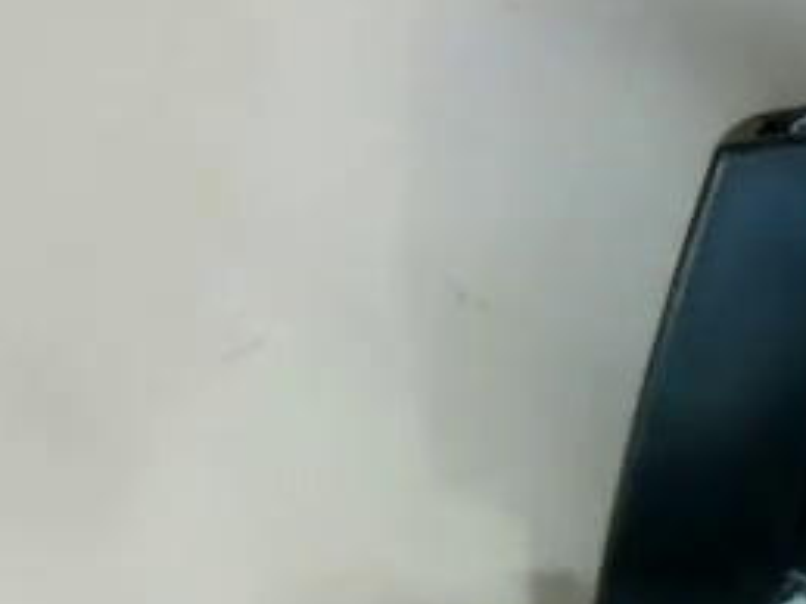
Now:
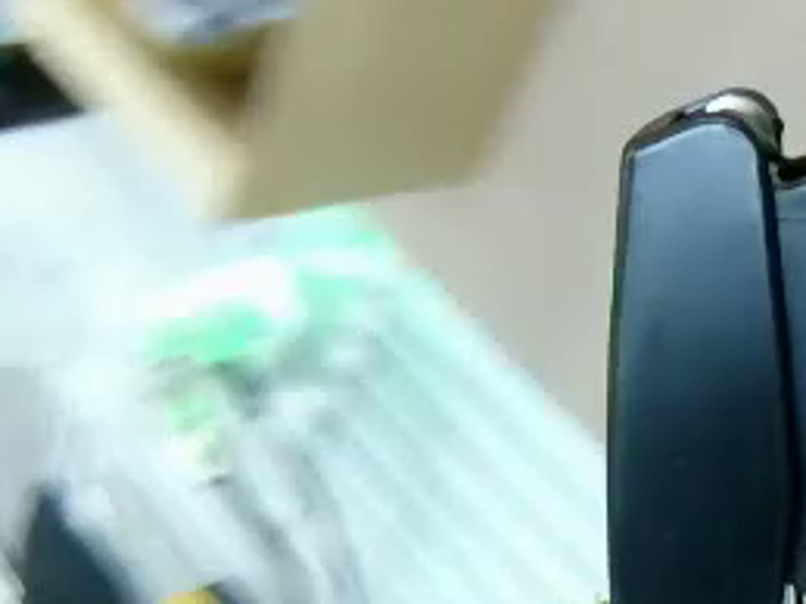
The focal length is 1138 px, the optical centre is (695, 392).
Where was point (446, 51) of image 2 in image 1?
out of view
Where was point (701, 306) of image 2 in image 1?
moved
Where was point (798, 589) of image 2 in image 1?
moved
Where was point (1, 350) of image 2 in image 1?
out of view
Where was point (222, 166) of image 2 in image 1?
out of view
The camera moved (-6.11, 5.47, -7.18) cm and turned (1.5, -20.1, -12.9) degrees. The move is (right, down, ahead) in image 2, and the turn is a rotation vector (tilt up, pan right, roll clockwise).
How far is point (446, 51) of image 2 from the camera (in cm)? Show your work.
In image 1: out of view, so can't triangulate
Depth ≈ 26.1 cm
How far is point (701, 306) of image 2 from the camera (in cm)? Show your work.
In image 1: it moved, so can't triangulate
Depth ≈ 11.4 cm
